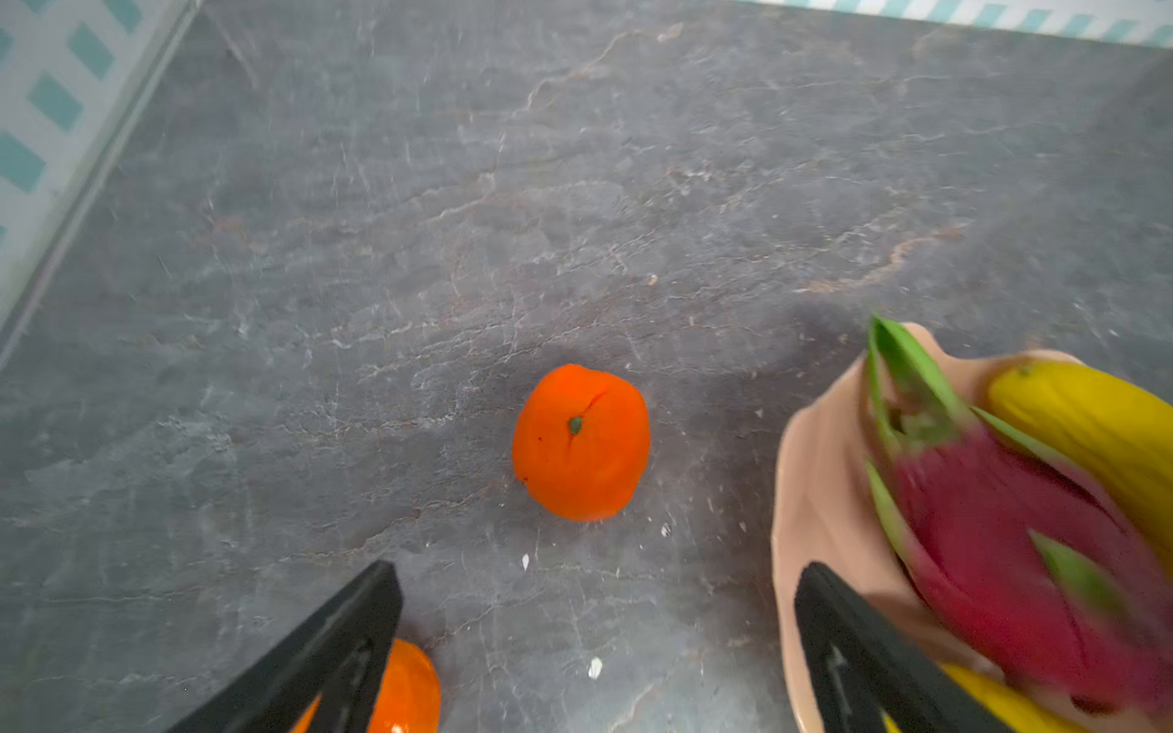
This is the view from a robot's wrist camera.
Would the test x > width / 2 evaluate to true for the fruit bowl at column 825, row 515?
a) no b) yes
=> b) yes
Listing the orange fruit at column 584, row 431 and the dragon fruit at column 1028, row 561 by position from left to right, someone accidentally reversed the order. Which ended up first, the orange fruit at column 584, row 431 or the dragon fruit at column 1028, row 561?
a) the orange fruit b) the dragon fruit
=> b) the dragon fruit
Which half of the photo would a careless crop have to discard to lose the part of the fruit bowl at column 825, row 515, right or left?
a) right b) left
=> a) right
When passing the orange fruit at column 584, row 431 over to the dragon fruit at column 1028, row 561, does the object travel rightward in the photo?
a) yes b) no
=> a) yes
